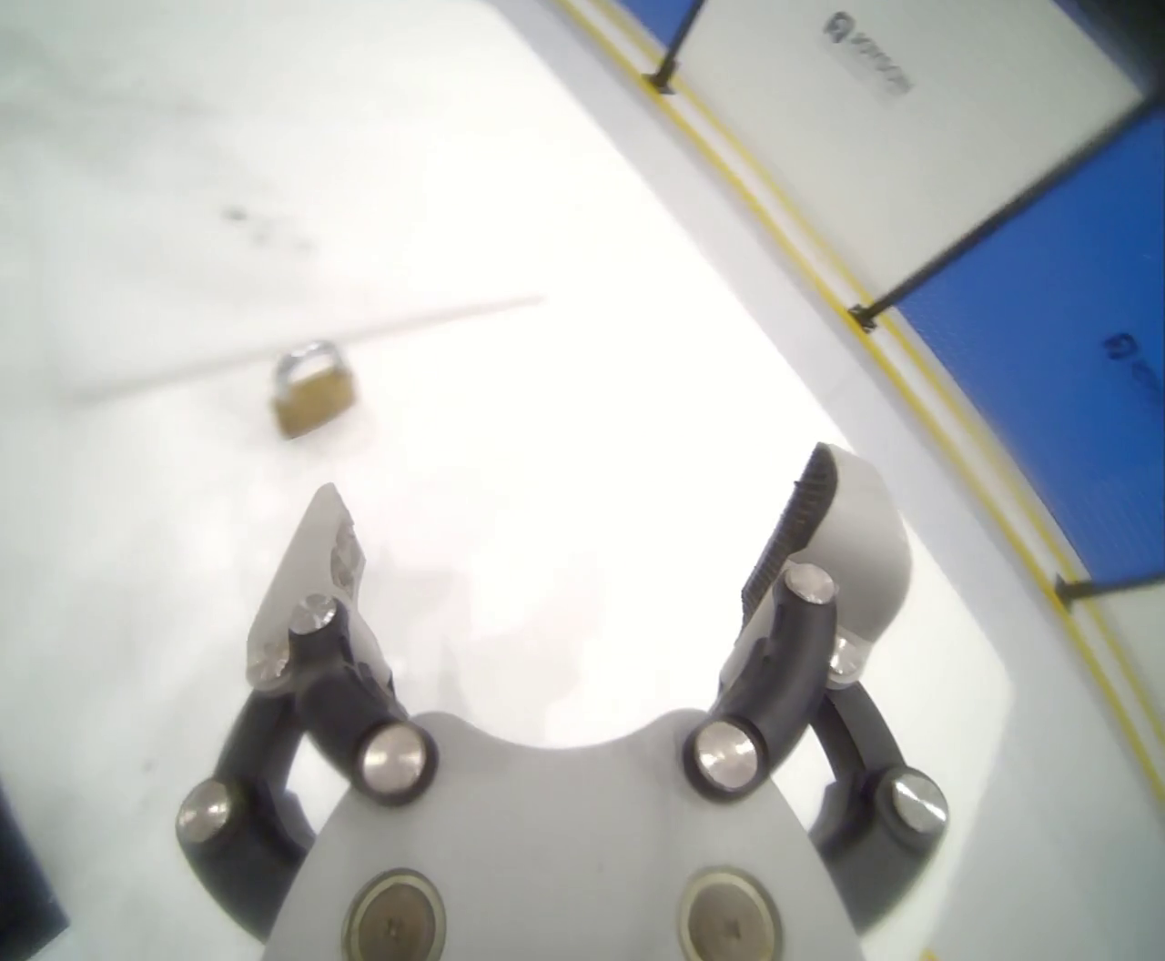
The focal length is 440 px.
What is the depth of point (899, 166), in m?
1.528
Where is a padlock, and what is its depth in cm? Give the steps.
Position in the image: (311, 390)
Opposite edges: (273, 405), (349, 367)
Size in pixels = √((349 - 273)² + (405 - 367)²) = 85 px
Physical size ≈ 4.0 cm
Depth = focal length · physical size / size in pixels = 440 · 4.0 / 85 = 20.7 cm
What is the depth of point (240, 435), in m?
0.229
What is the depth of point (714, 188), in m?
1.769
